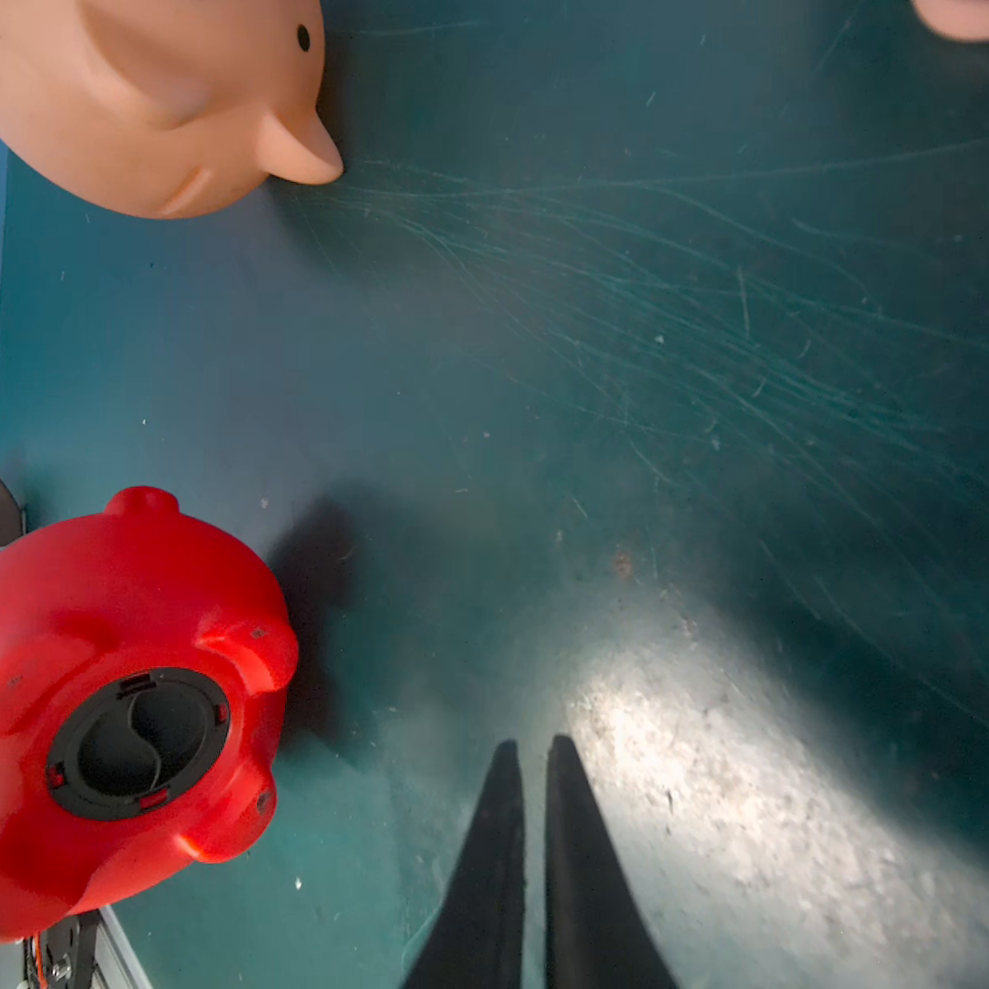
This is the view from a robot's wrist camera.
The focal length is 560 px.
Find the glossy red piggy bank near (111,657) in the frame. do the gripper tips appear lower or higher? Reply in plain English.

In the frame, the gripper tips appear lower than the glossy red piggy bank near (111,657).

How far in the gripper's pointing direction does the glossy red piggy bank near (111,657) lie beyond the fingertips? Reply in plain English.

The glossy red piggy bank near (111,657) lies ahead of the gripper tips, along the gripper axis, by 4.9 cm.

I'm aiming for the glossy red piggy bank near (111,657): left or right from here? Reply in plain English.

In the photo, the glossy red piggy bank near (111,657) is found to the left of the gripper.

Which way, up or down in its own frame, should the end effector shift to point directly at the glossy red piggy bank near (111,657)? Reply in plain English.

In the tool frame, the vertical direction toward the glossy red piggy bank near (111,657) is down.

